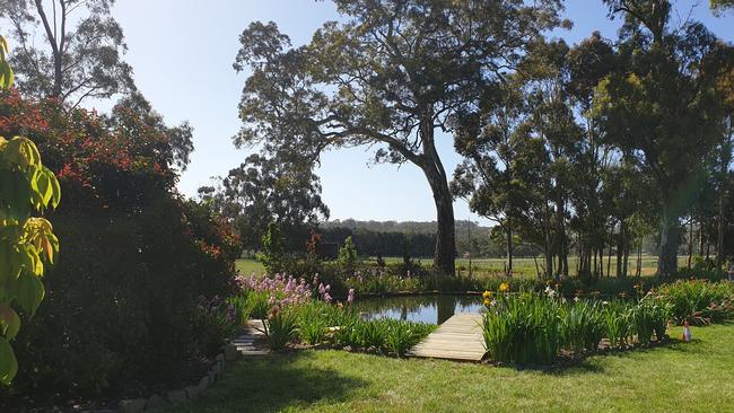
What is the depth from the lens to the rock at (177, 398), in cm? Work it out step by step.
Edges: (168, 400), (188, 393)
Physical span across the line of sight: about 19.6 cm
Apparent span = sqrt((188 - 168)^2 + (400 - 393)^2) = 21 px
Focal length: about 570 px
Distance = focal length * physical span / apparent span = 570 * 19.6 / 21 = 532.0 cm
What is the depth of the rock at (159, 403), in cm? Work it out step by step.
Edges: (147, 402), (169, 402)
Physical span across the line of sight: about 18.7 cm
Apparent span = 169 - 147 = 22 px
Distance = focal length * physical span / apparent span = 570 * 18.7 / 22 = 484.5 cm
